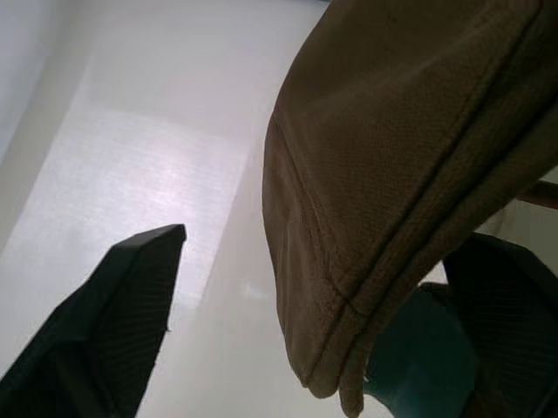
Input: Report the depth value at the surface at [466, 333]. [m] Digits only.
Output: 0.086
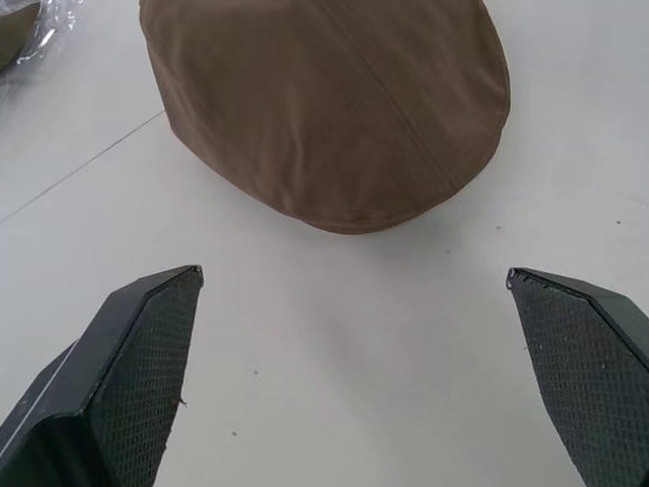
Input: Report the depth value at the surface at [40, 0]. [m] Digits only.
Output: 0.444
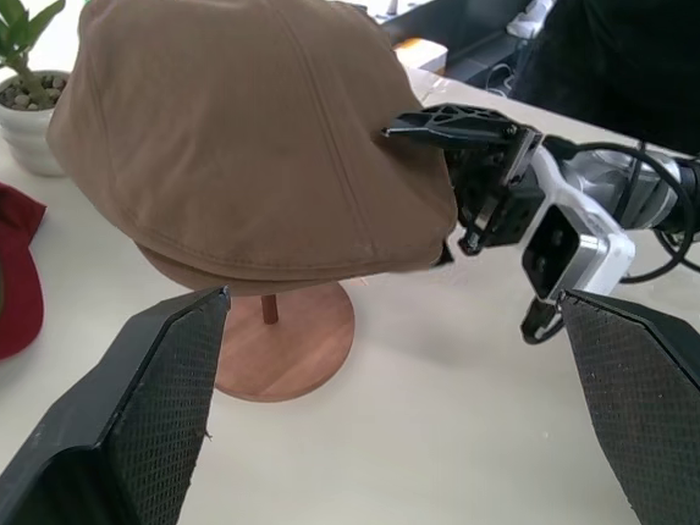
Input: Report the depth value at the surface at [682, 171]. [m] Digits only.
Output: 0.326
